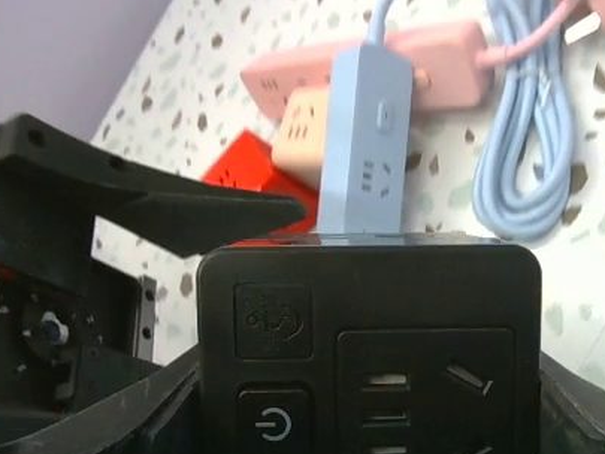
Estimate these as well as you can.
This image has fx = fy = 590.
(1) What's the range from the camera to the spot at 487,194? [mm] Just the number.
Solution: 312
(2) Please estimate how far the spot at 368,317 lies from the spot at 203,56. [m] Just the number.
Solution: 0.551
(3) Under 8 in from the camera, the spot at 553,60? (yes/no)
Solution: no
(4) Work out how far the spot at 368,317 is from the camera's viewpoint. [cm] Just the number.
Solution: 10.0
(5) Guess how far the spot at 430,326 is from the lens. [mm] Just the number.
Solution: 99
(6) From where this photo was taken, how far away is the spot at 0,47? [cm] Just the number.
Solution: 67.2
